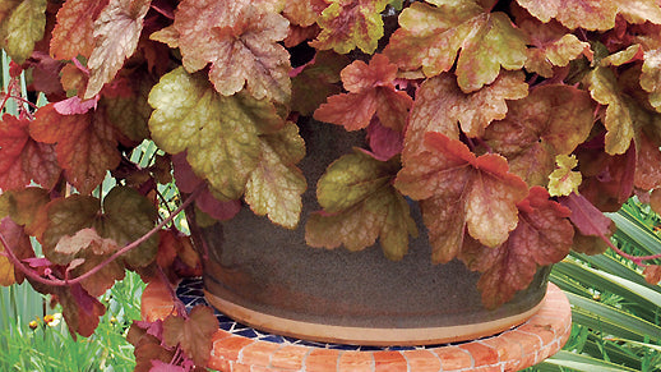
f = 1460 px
* **the glazed brown pot seen at column 346, row 278 camera range:** 1.29 metres
* **viewer distance to the spot at column 15, row 220:** 1.33 metres
* **the spot at column 317, row 154 depth from viewpoint:** 1.28 metres
* **distance camera to the spot at column 596, row 3:** 1.19 metres
* **measured depth of the spot at column 309, row 8:** 1.21 metres
* **estimated 3D distance, the glazed brown pot seen at column 346, row 278 to the spot at column 309, row 8:** 0.25 metres
